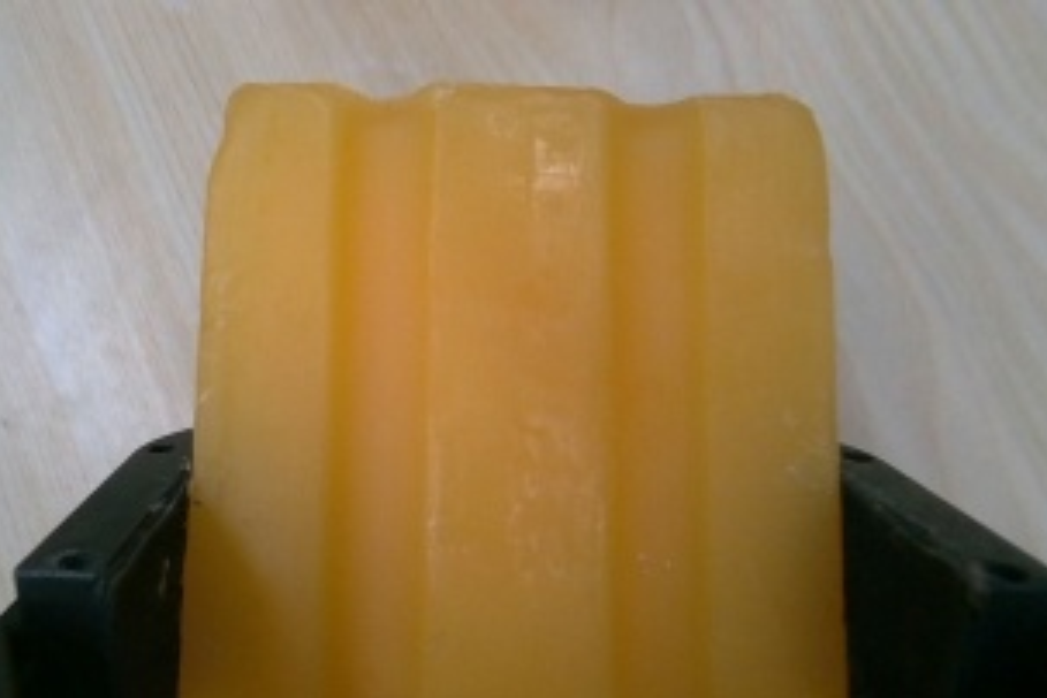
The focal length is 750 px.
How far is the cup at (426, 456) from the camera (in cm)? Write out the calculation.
Physical size ≈ 6.7 cm
Edge pixels: (195, 456), (837, 456)
Apparent size = 837 - 195 = 642 px
Distance = focal length · physical size / apparent size = 750 · 6.7 / 642 = 7.8 cm
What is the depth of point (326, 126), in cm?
8.1
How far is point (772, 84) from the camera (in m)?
0.16
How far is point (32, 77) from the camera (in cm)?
16.0
